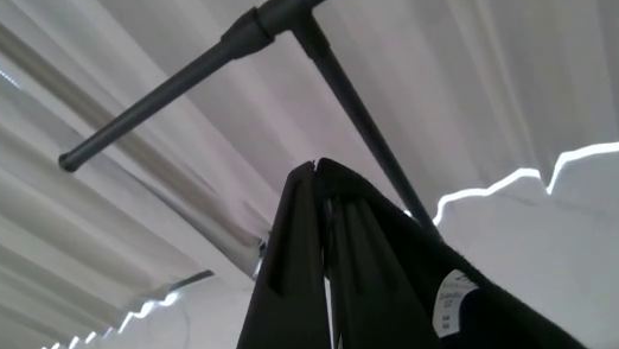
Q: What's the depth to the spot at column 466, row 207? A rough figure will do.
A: 57 in
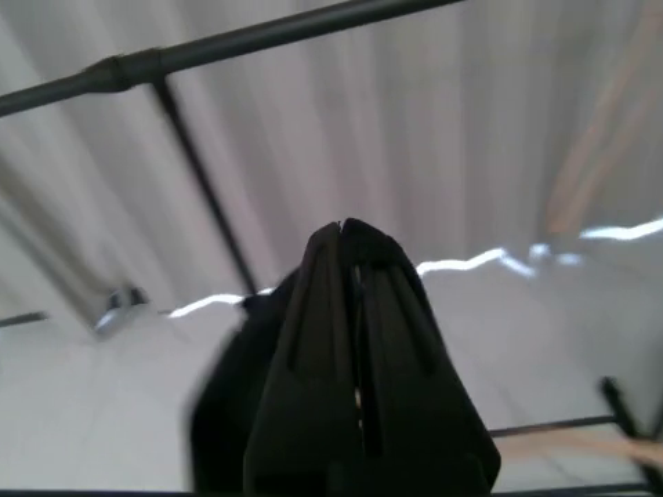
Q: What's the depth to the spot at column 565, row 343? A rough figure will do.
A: 53 in
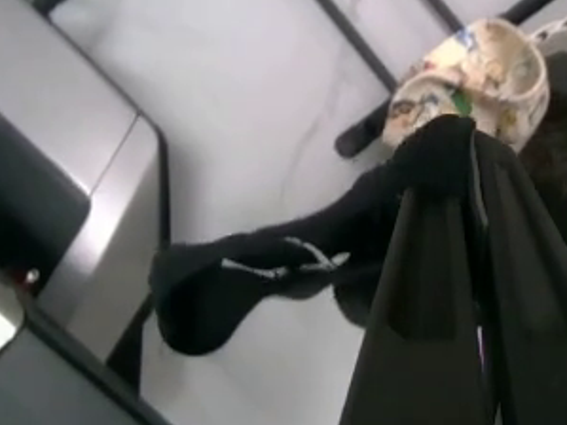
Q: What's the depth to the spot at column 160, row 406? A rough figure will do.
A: 34 in
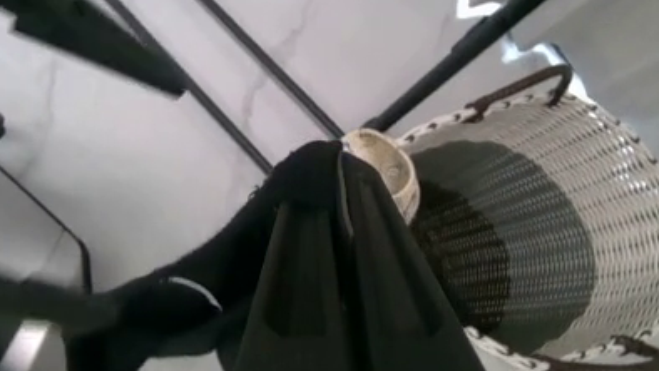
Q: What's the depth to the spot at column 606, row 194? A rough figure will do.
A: 33 in
